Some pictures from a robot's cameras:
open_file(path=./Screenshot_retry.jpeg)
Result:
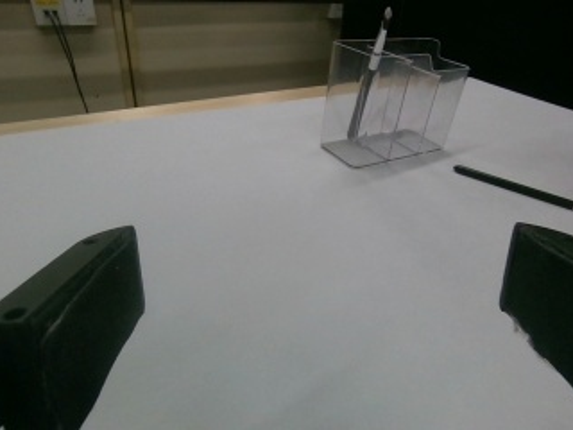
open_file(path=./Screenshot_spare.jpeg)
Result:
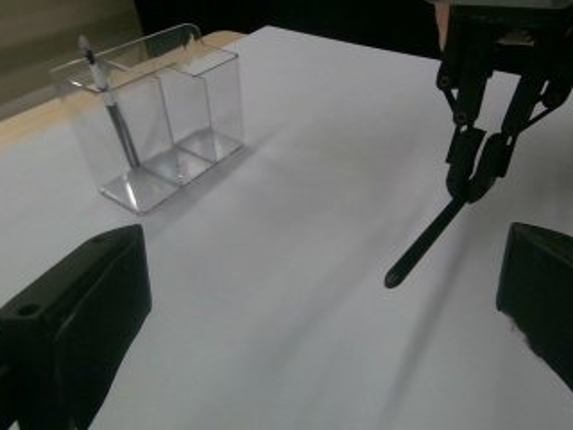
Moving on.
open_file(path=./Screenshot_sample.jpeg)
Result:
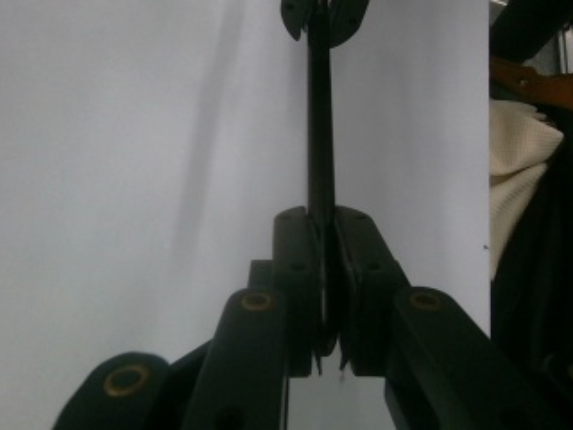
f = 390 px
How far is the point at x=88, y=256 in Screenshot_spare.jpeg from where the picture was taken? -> 74 mm.
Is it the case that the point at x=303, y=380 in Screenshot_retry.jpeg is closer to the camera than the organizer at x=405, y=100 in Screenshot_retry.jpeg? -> Yep.
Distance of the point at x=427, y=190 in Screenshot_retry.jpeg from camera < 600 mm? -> Yep.
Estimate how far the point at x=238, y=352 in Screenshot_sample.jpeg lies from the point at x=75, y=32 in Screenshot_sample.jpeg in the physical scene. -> 158 mm.
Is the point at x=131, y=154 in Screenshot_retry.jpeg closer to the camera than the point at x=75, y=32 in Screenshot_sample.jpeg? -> Nope.
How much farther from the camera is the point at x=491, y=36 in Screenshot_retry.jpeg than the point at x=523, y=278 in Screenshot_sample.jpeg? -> 878 mm.
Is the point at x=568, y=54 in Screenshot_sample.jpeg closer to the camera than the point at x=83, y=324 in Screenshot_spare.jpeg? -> Nope.
